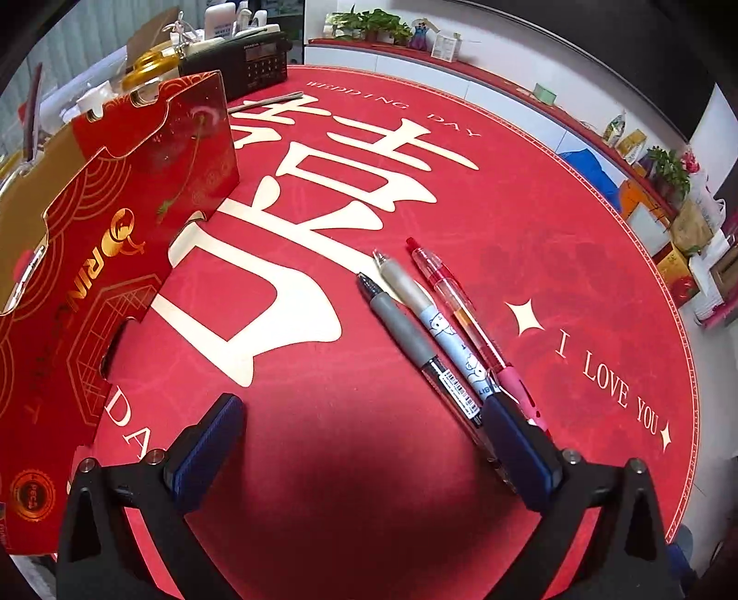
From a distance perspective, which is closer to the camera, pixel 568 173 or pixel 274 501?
pixel 274 501

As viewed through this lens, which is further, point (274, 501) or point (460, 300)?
point (460, 300)

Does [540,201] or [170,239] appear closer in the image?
[170,239]

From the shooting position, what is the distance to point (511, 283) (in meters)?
0.158

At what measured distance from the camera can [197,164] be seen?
0.127 meters

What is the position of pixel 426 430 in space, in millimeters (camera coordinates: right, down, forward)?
(29, 51, 116)

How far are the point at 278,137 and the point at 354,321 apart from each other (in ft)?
0.644

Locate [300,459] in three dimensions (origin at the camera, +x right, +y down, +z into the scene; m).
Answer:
(-0.026, 0.061, 0.106)

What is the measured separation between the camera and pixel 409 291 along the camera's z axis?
0.141 meters

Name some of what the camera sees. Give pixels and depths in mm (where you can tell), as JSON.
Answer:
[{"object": "grey-grip black pen", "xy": [406, 337], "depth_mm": 127}, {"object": "red clear pen", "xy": [466, 314]}, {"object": "red round mat", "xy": [369, 462], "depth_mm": 108}, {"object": "metal rod", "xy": [268, 101], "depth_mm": 254}, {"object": "black radio", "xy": [240, 63]}, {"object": "light blue patterned pen", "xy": [438, 328], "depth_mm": 133}]

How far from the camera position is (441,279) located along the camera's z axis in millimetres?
147

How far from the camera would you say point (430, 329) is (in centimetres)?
13.5

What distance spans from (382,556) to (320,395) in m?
0.079

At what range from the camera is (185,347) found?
0.122m

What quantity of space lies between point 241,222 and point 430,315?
0.127 metres

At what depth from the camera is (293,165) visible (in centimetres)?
19.3

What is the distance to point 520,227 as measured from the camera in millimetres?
185
